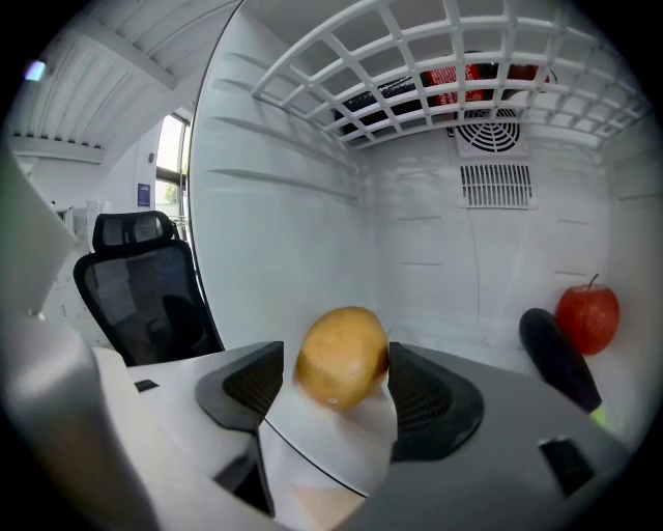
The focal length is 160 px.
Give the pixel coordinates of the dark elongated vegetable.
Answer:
(559,362)

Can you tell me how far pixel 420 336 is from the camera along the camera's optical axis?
18.6 centimetres

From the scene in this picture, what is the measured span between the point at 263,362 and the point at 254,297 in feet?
0.16

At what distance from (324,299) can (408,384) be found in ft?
0.36

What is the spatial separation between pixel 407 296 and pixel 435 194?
134 millimetres

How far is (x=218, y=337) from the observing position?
0.286 feet

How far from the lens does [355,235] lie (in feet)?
0.64

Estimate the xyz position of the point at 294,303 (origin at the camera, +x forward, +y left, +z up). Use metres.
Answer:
(0.129, 0.032, -0.031)

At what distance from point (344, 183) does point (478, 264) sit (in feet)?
0.60

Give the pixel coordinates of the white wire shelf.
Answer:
(414,63)

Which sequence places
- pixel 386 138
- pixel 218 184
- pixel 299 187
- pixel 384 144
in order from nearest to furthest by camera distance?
pixel 218 184 < pixel 299 187 < pixel 386 138 < pixel 384 144

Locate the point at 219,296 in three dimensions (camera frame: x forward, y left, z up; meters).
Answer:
(0.085, 0.071, -0.019)

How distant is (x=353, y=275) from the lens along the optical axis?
0.647 ft

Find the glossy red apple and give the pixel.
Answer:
(587,318)

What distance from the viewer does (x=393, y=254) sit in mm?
204

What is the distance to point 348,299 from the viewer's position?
7.51 inches

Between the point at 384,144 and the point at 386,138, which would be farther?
the point at 384,144

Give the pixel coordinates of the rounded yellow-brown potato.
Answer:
(342,358)

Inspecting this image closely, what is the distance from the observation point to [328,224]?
157 mm

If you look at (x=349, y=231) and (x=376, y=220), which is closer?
(x=349, y=231)

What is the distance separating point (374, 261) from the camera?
0.22 metres
